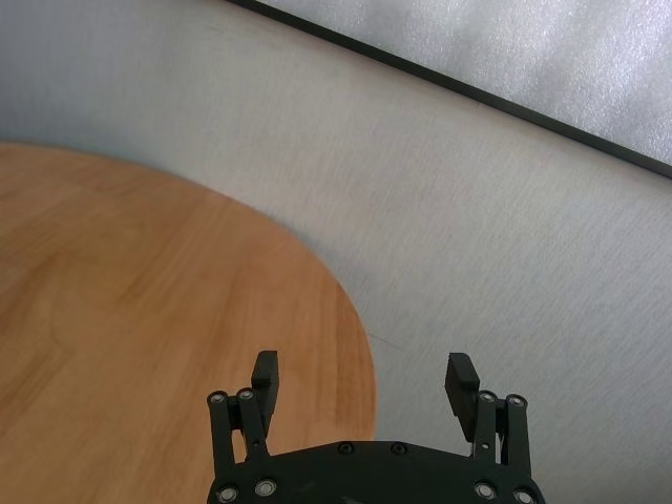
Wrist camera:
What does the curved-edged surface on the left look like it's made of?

Wood

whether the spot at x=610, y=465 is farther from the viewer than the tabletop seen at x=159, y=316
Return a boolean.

true

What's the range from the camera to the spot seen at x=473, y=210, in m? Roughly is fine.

~0.52 m

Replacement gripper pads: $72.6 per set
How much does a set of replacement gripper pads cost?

A set of replacement gripper pads costs $72.6.

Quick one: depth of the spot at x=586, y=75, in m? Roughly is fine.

~0.41 m

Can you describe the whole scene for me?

A black two-fingered gripper reaches in from the bottom of the view. On the left is a brown wood-grain surface with a rounded edge, next to a plain grey surface. A dark strip runs diagonally across the upper right, with a shiny, pale textured area beyond it.

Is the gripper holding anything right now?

No, its jaws are open and there is nothing between them.

